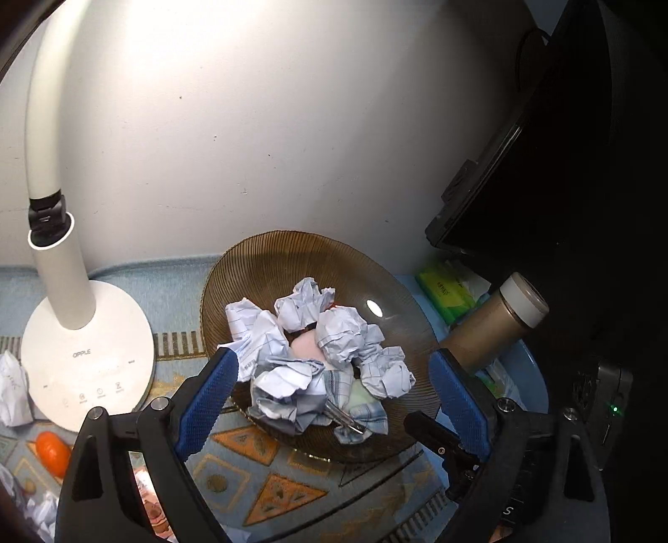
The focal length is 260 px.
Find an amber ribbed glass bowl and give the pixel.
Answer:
(292, 244)

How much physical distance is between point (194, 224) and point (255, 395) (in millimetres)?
184

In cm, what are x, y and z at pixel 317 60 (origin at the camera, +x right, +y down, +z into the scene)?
(-1.4, -18.4, 16.9)

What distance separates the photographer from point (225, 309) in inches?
8.92

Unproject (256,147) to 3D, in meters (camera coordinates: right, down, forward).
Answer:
(-0.072, -0.116, 0.213)

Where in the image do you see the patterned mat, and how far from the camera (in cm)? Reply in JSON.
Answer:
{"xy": [233, 469], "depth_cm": 15.9}

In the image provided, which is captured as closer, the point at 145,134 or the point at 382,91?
the point at 145,134

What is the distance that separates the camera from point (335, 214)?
0.326 m

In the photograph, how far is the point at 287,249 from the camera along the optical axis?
32.2 centimetres

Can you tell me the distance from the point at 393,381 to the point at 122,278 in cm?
31.3

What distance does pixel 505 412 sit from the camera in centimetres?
6.1

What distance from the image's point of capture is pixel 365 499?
0.182 m

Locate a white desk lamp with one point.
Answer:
(86, 356)

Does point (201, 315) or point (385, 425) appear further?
point (385, 425)

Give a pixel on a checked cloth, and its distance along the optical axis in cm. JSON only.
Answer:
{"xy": [364, 408], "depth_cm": 22.2}

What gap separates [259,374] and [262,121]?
211 millimetres

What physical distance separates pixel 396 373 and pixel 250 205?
23.1 cm

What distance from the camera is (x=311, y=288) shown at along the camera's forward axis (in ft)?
0.965

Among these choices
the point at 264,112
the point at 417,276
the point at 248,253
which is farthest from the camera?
the point at 417,276

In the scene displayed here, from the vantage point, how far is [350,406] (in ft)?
0.732

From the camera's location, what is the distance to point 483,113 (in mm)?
280
